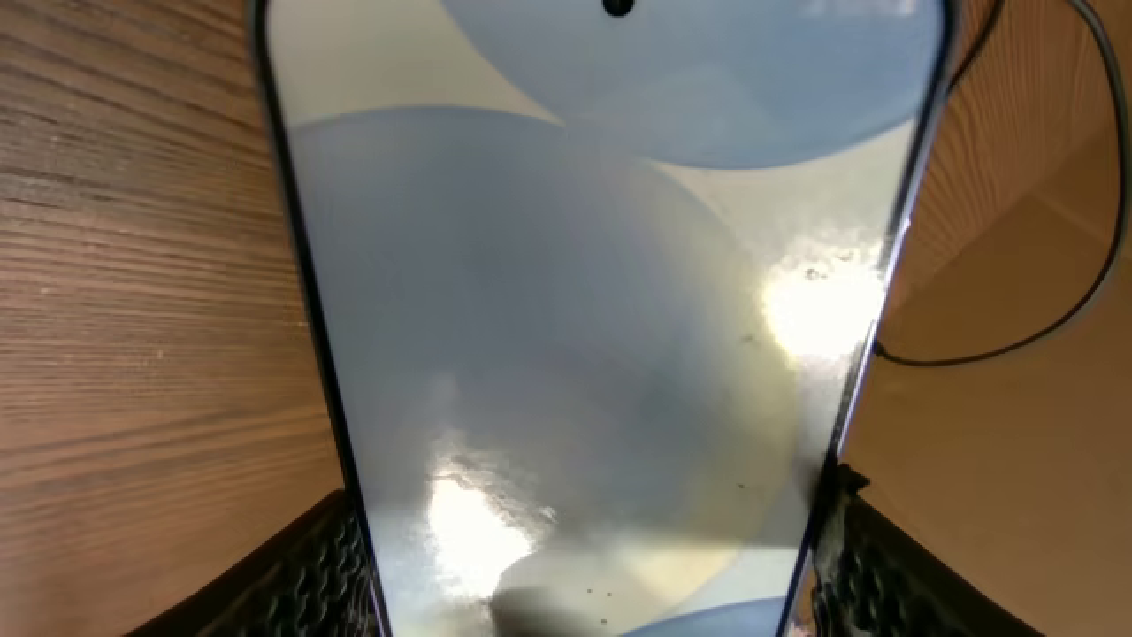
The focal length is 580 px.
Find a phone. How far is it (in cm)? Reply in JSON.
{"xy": [598, 179], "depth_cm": 6.4}
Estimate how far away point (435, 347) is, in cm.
7.4
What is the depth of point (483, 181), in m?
0.064
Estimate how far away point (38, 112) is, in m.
0.121
